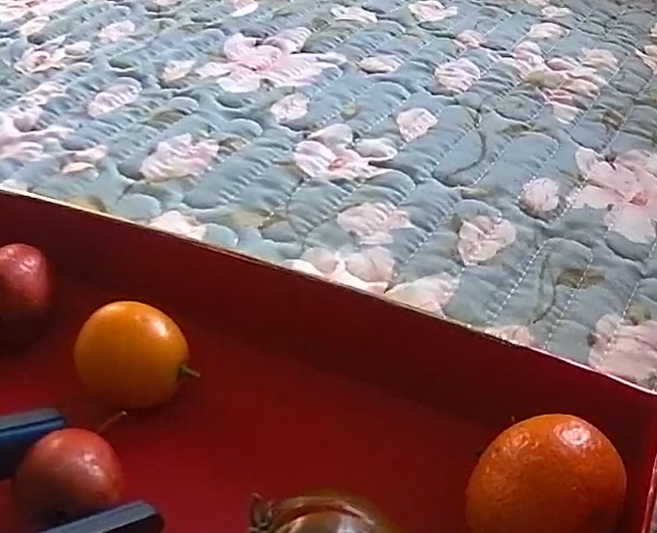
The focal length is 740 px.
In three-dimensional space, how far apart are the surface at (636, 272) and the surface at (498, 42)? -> 19.4 cm
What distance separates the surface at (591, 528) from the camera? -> 15.8 cm
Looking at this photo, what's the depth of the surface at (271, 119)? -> 34.5 cm
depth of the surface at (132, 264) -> 24.3 cm
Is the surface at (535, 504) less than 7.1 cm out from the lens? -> no
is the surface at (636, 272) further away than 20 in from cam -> no
